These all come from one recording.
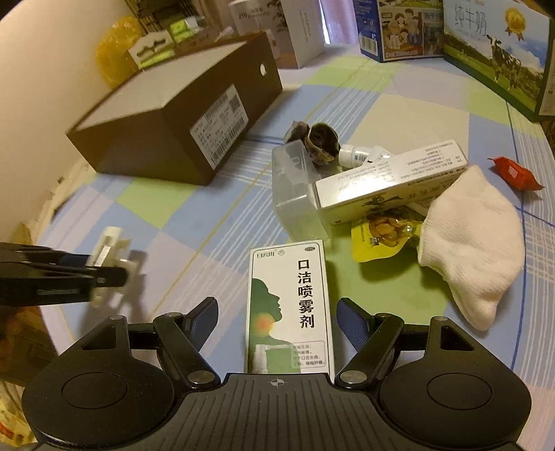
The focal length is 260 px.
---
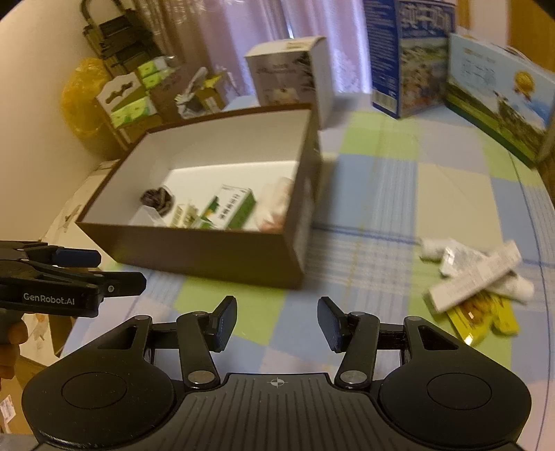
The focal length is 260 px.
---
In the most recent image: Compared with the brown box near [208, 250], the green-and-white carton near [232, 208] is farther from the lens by 4 inches.
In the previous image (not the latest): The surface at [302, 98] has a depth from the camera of 14 inches.
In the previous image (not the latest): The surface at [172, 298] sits 8 inches from the camera.
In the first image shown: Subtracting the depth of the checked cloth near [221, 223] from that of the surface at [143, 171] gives 3 inches.
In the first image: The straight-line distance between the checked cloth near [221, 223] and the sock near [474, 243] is 9 inches.
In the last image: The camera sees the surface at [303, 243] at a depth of 11 inches.
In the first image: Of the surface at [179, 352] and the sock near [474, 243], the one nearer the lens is the surface at [179, 352].
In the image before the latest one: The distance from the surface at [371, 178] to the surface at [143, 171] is 12 inches.
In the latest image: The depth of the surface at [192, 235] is 10 inches.
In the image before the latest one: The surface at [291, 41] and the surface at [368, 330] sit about 20 inches from each other.
